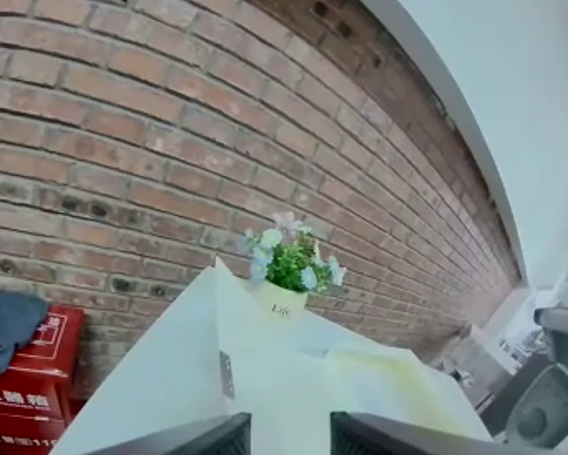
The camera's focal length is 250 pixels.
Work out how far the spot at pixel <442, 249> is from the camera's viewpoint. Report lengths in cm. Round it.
111 cm
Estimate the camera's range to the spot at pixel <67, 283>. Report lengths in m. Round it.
0.48 m
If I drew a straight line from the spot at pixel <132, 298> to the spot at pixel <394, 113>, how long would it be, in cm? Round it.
88 cm
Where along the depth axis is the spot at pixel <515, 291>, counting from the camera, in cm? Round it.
214 cm
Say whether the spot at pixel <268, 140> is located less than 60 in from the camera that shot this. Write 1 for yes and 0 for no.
1
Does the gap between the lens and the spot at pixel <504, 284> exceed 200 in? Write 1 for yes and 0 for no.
0
